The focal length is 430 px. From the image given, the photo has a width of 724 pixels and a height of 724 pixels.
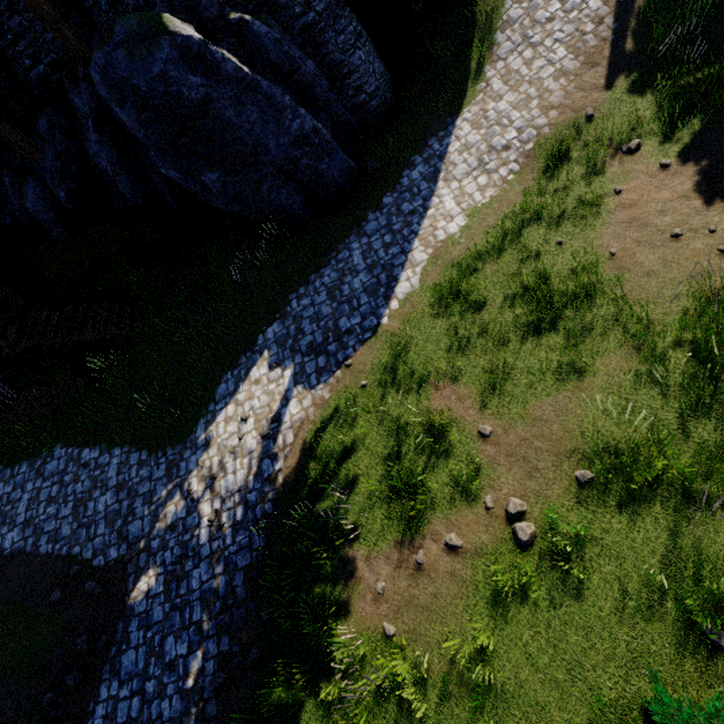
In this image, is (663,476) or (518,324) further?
(518,324)

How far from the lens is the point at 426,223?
11.4 meters

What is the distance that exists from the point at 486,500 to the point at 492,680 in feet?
8.12

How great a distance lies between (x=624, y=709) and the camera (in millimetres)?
5399

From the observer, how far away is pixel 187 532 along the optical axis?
31.9 feet

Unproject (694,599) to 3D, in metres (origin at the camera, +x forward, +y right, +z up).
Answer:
(5.50, 4.18, -2.98)

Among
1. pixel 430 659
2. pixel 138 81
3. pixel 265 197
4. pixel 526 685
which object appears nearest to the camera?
pixel 526 685

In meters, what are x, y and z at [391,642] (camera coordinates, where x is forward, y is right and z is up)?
(6.57, 0.44, -4.29)

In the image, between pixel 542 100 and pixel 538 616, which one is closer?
pixel 538 616

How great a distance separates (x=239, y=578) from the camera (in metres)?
8.58

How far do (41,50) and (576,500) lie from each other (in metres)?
18.0

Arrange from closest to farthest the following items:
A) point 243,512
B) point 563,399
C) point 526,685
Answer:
point 526,685 < point 563,399 < point 243,512

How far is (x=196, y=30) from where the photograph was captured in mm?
10987

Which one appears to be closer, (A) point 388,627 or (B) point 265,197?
(A) point 388,627

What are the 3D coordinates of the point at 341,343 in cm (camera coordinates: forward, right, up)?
(1059, -53, 43)

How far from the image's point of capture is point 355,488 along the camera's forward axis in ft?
27.9

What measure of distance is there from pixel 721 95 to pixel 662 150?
1.49 metres

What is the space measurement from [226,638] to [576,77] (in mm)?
14951

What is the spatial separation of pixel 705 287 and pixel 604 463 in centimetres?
350

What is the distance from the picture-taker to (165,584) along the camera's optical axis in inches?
365

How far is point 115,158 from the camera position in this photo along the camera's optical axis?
13.9 meters

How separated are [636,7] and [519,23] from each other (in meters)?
2.86

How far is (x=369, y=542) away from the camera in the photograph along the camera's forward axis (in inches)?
309
